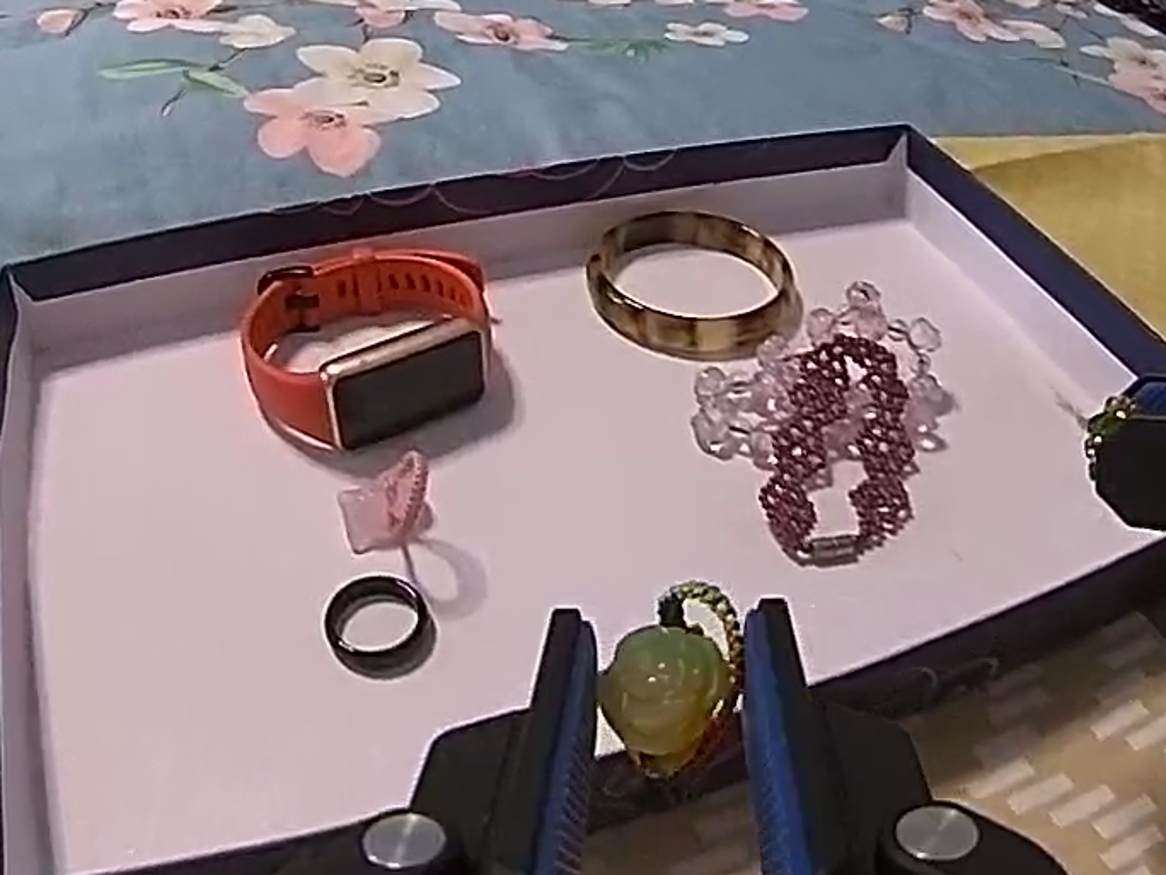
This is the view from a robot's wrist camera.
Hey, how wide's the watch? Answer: approx. 6.2 cm
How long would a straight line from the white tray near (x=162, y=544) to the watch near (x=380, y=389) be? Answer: approx. 6.4 cm
